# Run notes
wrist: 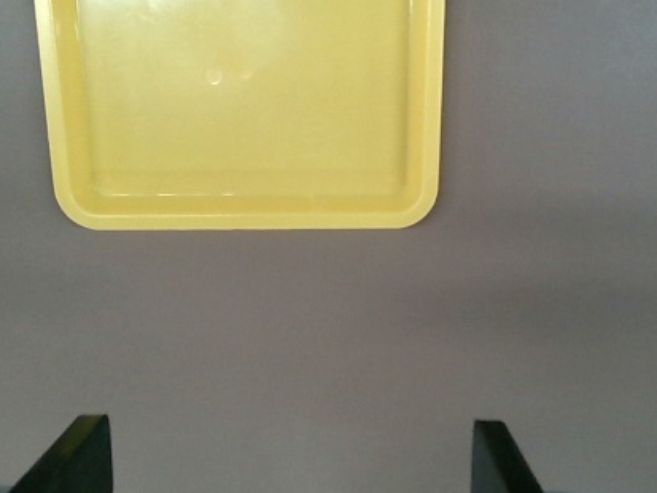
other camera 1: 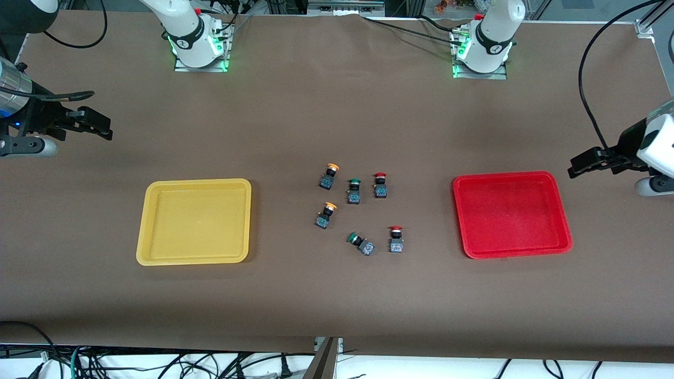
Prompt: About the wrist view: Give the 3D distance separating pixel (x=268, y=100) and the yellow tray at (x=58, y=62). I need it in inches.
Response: 7.0 inches

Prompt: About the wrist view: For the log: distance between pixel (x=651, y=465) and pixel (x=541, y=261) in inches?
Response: 10.2 inches

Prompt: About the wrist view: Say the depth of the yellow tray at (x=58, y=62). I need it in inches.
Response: 19.9 inches

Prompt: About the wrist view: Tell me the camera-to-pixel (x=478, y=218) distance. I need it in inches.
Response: 22.4 inches

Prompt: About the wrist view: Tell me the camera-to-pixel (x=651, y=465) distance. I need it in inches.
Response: 25.3 inches

